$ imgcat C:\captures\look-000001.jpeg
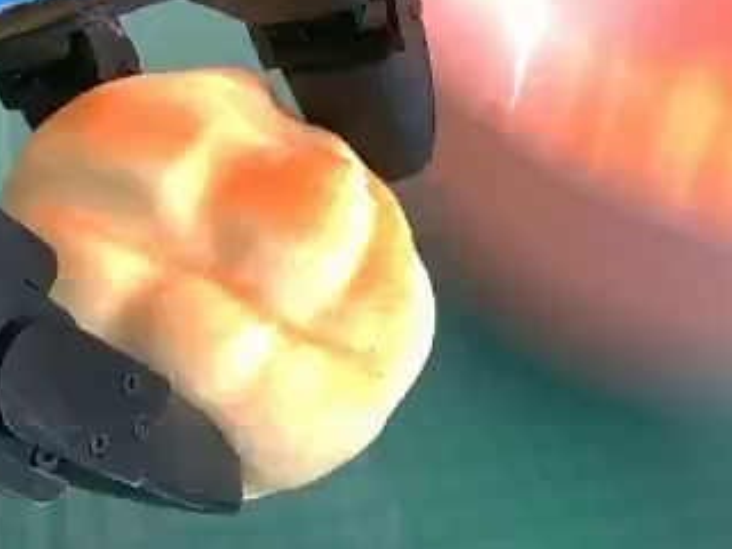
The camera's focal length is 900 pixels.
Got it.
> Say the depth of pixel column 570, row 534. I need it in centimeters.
23.2 centimeters.
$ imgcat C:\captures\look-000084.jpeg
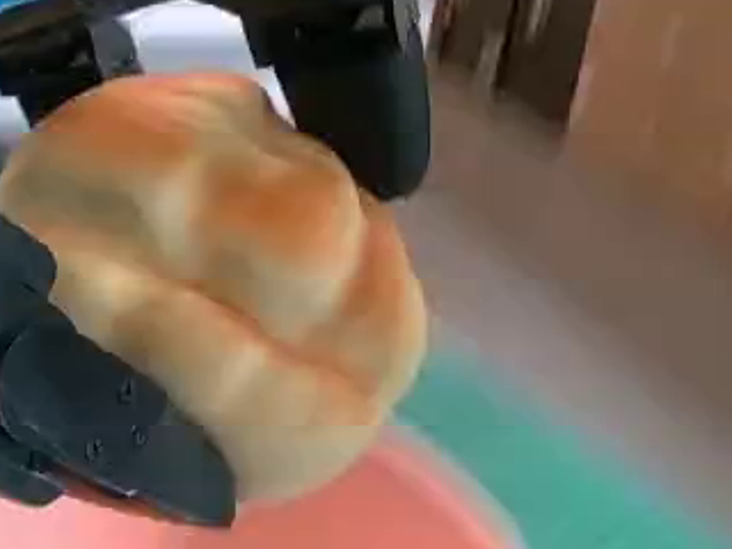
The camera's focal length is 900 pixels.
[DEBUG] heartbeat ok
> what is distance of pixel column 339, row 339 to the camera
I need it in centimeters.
13.6 centimeters.
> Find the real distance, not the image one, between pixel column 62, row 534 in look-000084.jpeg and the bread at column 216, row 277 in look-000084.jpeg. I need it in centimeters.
18.5 centimeters.
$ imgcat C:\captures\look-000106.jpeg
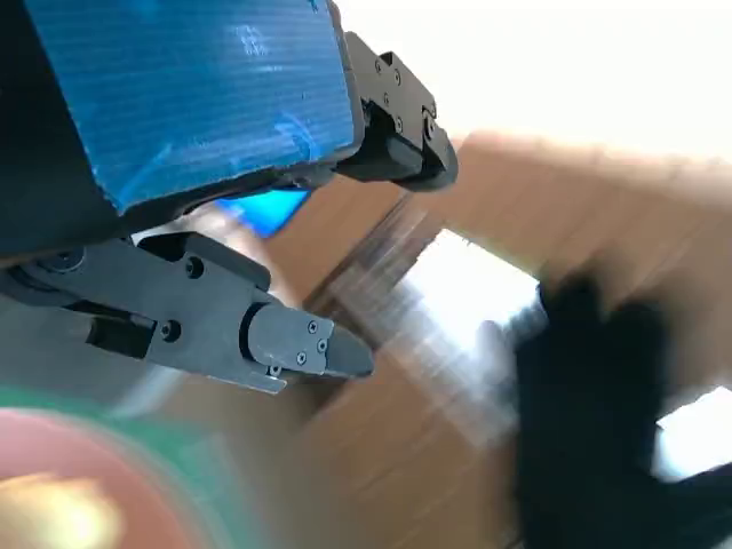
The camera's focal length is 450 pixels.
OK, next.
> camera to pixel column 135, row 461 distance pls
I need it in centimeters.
28.0 centimeters.
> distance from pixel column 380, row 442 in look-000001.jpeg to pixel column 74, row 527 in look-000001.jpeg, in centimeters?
7.9 centimeters.
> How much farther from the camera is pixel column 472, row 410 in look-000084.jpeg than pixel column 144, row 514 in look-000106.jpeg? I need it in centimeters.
18.4 centimeters.
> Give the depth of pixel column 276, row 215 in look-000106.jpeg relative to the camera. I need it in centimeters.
130.6 centimeters.
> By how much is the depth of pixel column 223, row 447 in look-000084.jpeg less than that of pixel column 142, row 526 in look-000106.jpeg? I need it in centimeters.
14.0 centimeters.
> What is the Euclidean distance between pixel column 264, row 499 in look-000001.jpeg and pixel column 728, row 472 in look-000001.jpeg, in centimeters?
13.1 centimeters.
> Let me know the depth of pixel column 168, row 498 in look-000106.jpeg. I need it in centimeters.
27.9 centimeters.
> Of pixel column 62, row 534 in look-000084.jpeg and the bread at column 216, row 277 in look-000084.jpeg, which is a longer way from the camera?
Pixel column 62, row 534 in look-000084.jpeg.
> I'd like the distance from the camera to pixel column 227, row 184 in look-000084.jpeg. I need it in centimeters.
12.9 centimeters.
